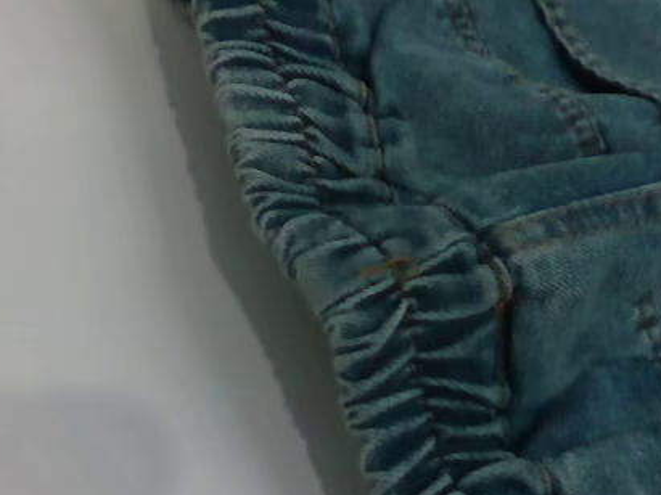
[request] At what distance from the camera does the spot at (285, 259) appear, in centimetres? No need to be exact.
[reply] 25 cm, roughly.
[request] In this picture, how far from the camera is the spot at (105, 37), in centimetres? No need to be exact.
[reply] Around 29 cm.
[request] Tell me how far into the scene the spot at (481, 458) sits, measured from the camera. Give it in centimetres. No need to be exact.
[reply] It's about 23 cm away.
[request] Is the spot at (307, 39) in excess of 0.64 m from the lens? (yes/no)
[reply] no
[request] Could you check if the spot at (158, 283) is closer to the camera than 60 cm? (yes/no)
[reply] yes
